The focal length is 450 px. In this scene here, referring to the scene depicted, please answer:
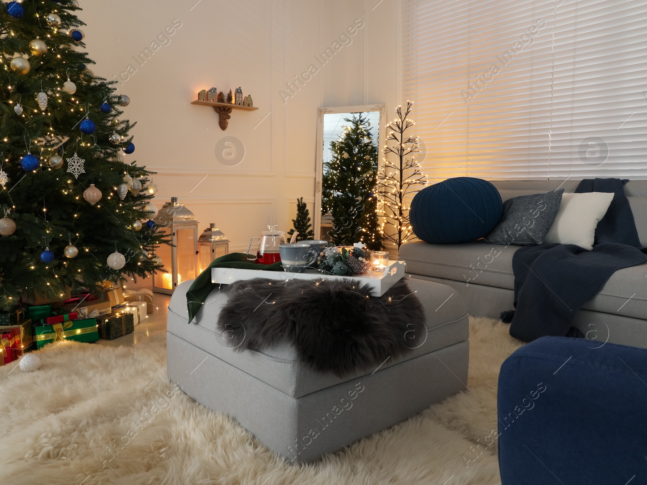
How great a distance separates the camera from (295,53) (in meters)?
4.59

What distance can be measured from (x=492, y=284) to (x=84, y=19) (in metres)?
3.25

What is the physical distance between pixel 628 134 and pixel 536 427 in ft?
11.3

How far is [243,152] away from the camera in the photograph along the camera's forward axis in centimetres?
425

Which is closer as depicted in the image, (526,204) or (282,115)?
(526,204)

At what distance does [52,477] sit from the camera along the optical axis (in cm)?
111

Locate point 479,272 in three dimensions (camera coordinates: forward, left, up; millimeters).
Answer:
(2638, -924, -177)

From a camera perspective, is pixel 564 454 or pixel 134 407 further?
pixel 134 407

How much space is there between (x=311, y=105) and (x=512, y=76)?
2.00m

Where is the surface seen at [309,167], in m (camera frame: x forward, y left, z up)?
(4.82, 0.15, 0.81)

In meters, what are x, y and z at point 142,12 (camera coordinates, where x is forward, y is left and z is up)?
(3.44, 1.40, 1.78)

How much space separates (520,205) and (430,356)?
1811 mm

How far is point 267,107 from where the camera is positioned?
4415mm

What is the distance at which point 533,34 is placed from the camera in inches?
142

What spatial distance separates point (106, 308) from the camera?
250 centimetres

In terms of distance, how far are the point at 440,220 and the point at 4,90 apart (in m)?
2.48

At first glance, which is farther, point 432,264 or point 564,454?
point 432,264

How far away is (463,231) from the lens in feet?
9.49

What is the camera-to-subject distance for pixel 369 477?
113cm

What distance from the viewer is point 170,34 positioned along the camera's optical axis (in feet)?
11.9

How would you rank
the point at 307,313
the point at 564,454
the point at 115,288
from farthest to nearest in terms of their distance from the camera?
the point at 115,288
the point at 307,313
the point at 564,454

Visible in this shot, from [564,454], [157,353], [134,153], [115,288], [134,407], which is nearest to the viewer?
[564,454]

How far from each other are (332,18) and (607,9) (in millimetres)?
2651
